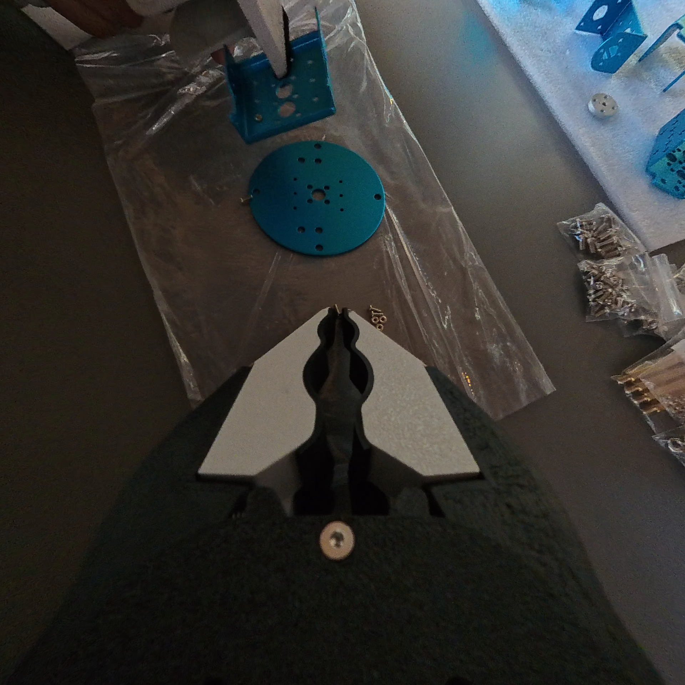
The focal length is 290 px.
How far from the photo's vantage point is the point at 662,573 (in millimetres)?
139

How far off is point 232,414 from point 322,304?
0.089m

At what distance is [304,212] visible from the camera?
16.6cm

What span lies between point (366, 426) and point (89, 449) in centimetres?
13.1

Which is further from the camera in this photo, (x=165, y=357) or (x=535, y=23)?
(x=535, y=23)

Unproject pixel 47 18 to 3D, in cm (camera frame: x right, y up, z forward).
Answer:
(-18.6, 20.4, 18.1)

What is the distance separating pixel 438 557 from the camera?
0.047 m

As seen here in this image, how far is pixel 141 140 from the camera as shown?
6.60 inches

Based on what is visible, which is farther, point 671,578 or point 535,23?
point 535,23

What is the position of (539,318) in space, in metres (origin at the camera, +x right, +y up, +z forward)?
(0.115, 0.014, 0.167)

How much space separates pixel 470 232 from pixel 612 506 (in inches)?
6.47

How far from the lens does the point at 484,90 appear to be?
0.208 metres

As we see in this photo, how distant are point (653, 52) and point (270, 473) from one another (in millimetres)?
410

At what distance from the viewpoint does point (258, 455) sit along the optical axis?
6.8 centimetres

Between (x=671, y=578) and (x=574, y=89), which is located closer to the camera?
(x=671, y=578)

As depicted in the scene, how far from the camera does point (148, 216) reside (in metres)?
0.157

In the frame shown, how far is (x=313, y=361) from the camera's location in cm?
9.9
